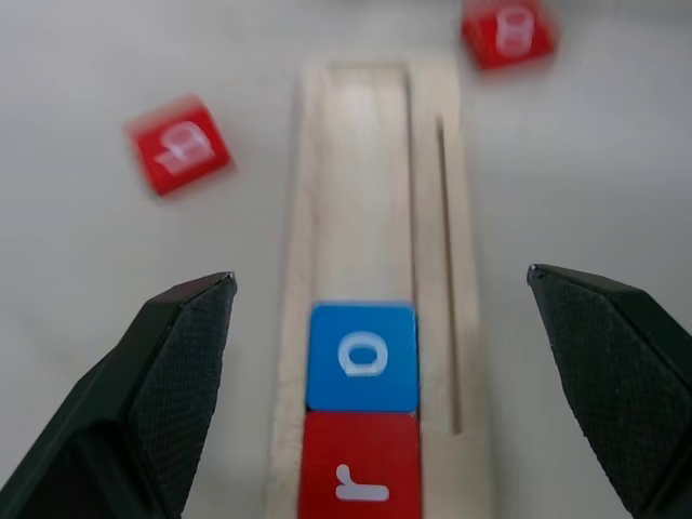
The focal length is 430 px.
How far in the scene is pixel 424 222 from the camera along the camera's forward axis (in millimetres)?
143

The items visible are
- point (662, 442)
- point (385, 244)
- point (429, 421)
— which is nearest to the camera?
point (662, 442)

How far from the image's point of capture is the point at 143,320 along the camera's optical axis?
0.07 m

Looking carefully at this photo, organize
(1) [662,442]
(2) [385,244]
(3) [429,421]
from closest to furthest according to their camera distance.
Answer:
1. (1) [662,442]
2. (3) [429,421]
3. (2) [385,244]

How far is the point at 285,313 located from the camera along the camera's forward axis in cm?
13.6

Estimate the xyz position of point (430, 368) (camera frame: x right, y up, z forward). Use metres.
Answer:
(0.025, -0.033, 0.126)

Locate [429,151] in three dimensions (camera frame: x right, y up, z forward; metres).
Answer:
(0.029, 0.038, 0.153)

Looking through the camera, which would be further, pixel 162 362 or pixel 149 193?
pixel 149 193

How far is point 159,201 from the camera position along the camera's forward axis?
15.3 cm

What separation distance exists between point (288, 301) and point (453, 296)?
53mm

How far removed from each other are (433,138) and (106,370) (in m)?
0.13

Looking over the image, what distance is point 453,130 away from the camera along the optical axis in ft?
0.51

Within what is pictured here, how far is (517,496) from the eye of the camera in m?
0.11

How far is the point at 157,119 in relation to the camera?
0.16 meters

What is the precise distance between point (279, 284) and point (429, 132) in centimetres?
7.7

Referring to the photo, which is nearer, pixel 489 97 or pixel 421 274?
pixel 421 274

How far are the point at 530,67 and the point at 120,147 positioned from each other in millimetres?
163

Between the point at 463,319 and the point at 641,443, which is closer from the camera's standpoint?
the point at 641,443

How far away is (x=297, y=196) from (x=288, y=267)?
1.05 inches

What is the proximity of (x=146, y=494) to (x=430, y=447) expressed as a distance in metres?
0.08

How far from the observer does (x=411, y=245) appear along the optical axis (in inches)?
5.61

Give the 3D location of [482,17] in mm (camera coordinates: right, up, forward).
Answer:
(54, 97, 169)

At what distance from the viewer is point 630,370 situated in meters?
0.07
